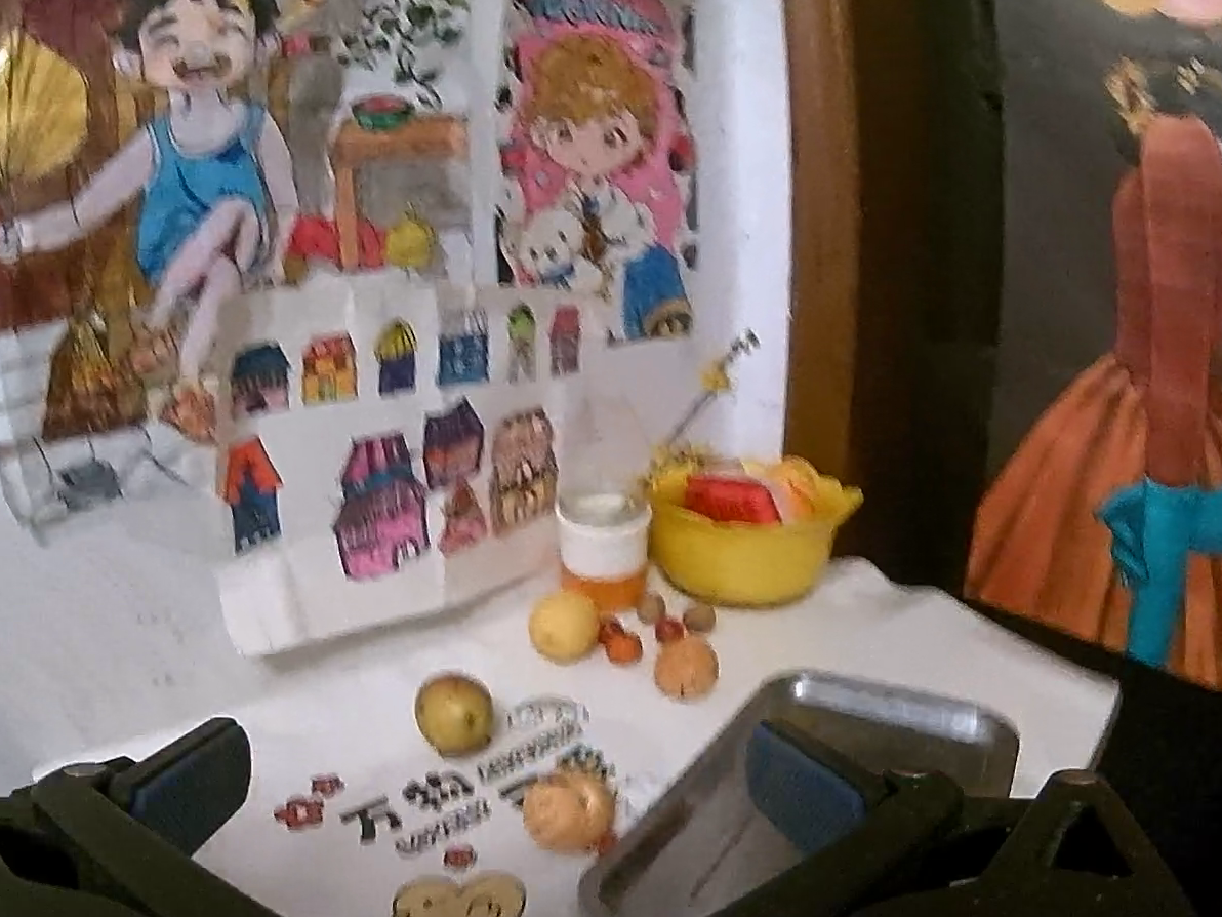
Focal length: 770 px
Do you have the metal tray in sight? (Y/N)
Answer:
Y
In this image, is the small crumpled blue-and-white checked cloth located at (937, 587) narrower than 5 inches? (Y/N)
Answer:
can't see any small crumpled blue-and-white checked cloth
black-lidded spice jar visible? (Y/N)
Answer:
N
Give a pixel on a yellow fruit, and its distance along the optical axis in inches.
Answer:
(562, 625), 24 inches
